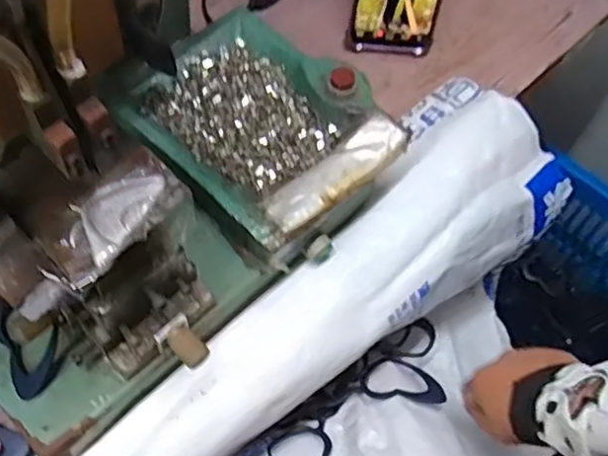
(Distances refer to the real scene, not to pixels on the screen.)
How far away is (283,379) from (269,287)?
0.237 feet

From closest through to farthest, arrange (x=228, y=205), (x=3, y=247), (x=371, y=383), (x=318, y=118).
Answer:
(x=3, y=247), (x=228, y=205), (x=318, y=118), (x=371, y=383)

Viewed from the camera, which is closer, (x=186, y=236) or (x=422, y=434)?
(x=186, y=236)

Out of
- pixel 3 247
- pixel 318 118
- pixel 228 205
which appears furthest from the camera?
pixel 318 118

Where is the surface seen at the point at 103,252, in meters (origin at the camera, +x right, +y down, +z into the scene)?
(-0.102, 0.012, 0.308)

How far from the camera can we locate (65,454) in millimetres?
407

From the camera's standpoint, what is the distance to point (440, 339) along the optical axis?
69.3 cm

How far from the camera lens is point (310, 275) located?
506 mm

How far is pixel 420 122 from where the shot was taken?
23.64 inches

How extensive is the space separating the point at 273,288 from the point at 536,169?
0.263 metres

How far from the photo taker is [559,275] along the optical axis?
1.130m

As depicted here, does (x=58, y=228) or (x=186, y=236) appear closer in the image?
(x=58, y=228)

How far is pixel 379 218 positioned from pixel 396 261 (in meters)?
0.043

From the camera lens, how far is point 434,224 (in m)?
0.539

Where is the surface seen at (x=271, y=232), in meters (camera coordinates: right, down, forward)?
(-0.024, 0.004, 0.454)

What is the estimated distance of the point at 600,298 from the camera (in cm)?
113.1

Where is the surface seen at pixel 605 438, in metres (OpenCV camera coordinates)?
(0.187, 0.134, 0.423)

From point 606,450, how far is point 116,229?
0.336m

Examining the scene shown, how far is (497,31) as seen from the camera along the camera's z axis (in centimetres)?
68.2

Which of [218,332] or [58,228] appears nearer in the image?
[58,228]

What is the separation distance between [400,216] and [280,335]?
145 millimetres

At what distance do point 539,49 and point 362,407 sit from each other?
1.269ft

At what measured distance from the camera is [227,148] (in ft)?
1.601
